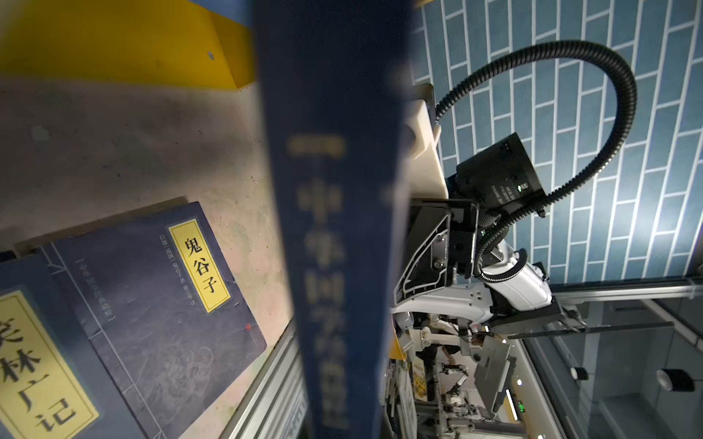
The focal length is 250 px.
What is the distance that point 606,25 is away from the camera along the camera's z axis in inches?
18.95

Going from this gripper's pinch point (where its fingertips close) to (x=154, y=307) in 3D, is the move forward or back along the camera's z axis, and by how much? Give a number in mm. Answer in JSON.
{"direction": "forward", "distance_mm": 121}

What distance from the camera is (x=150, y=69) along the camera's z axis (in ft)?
0.81

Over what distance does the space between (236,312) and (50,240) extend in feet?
0.53

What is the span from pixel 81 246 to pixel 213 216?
132mm

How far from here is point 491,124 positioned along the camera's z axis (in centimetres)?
59.4

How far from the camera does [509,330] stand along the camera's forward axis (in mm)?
428

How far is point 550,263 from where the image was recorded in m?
0.68

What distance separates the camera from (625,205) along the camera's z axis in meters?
0.59

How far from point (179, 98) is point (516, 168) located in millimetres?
357

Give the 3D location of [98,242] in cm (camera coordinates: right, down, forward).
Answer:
(-18.6, 0.1, 18.9)

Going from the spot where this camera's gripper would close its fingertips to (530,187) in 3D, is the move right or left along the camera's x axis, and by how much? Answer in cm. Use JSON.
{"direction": "right", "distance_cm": 16.0}

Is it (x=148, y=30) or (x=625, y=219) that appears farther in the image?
(x=625, y=219)

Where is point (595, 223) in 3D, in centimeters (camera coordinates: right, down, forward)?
(63.6, -3.9, 61.8)

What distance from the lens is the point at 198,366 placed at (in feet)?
0.78

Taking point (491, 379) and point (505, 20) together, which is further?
point (491, 379)

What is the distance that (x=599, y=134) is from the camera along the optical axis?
55.0 centimetres

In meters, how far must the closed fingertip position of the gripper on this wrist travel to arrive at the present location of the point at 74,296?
0.20

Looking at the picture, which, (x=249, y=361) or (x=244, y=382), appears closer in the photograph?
(x=249, y=361)

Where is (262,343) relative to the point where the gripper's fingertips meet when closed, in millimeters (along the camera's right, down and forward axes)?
(-97, 69, 211)

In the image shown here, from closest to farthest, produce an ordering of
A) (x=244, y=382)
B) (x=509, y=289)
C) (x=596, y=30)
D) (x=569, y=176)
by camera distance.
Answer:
1. (x=244, y=382)
2. (x=509, y=289)
3. (x=596, y=30)
4. (x=569, y=176)

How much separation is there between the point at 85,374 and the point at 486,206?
33.1 cm

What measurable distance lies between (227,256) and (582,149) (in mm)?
775

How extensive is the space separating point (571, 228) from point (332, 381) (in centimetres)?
83.0

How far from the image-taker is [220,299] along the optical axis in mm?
271

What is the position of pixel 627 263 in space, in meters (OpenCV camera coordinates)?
(0.737, 0.054, 0.636)

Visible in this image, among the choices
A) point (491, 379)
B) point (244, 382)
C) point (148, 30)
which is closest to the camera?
point (148, 30)
